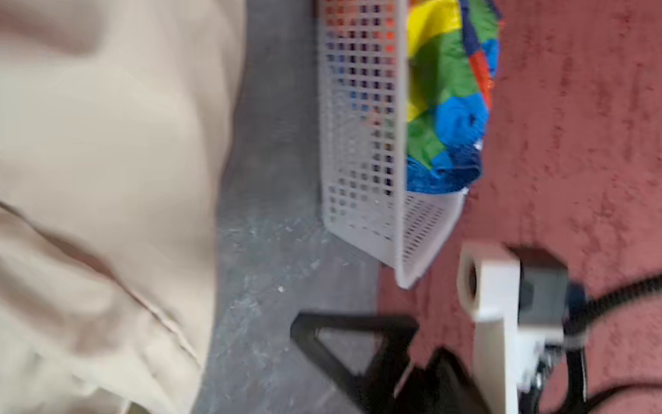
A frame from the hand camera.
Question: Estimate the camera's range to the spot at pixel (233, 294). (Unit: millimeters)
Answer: 444 mm.

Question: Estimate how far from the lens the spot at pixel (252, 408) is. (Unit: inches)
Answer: 19.5 in.

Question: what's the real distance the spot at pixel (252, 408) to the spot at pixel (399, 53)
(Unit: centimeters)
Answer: 32.5 cm.

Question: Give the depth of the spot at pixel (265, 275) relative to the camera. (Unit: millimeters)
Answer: 484 mm.

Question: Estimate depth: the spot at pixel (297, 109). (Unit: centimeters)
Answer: 49.4 cm.

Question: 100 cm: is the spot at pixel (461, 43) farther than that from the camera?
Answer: No.

